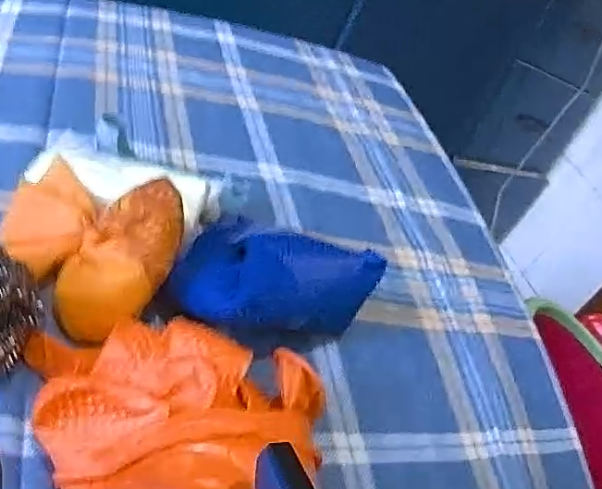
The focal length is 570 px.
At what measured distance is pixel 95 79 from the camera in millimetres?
300

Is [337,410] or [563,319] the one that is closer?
[337,410]

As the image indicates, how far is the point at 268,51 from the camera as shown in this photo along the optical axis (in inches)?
16.11

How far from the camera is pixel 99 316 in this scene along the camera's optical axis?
17.5 centimetres

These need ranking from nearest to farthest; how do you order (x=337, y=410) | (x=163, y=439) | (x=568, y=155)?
(x=163, y=439) < (x=337, y=410) < (x=568, y=155)

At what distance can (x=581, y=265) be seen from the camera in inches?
49.65

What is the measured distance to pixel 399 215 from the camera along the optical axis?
0.33 m

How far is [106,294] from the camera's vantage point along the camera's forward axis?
17.4 centimetres

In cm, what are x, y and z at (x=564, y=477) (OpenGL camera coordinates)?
(14.0, -10.8, -25.0)

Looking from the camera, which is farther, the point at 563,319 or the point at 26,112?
the point at 563,319

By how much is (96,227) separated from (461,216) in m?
0.24

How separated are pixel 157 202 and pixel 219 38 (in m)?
0.25

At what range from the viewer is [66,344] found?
178mm

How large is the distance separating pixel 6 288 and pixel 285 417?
0.09 m

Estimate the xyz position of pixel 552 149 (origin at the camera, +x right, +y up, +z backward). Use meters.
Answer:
(0.596, 0.225, -1.227)

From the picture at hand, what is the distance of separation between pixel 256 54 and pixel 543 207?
113.2cm

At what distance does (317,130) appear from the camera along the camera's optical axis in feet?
1.16

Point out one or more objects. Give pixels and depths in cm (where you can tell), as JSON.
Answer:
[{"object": "blue net", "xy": [272, 279]}, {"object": "orange net", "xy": [96, 251]}, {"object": "crumpled orange bag", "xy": [170, 487], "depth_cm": 13.1}]
